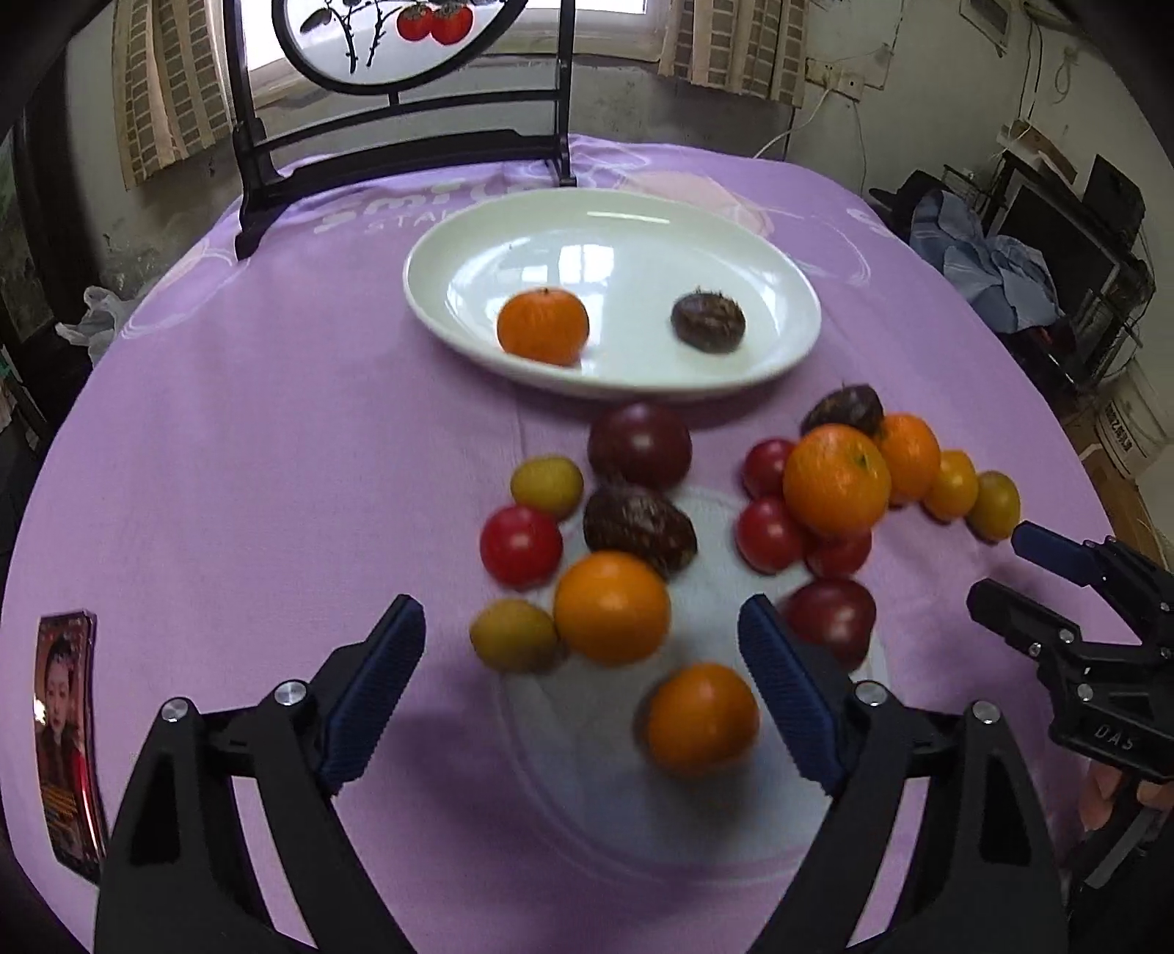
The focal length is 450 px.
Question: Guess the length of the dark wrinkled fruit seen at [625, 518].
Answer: Taking its longest dimension, the dark wrinkled fruit seen at [625, 518] measures about 4.0 cm.

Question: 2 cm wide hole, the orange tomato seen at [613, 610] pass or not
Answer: nope

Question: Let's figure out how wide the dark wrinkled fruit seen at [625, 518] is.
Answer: The true width of the dark wrinkled fruit seen at [625, 518] is 2.2 cm.

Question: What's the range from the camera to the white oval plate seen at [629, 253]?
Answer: Seen from the camera, the white oval plate seen at [629, 253] lies at a depth of 30.2 cm.

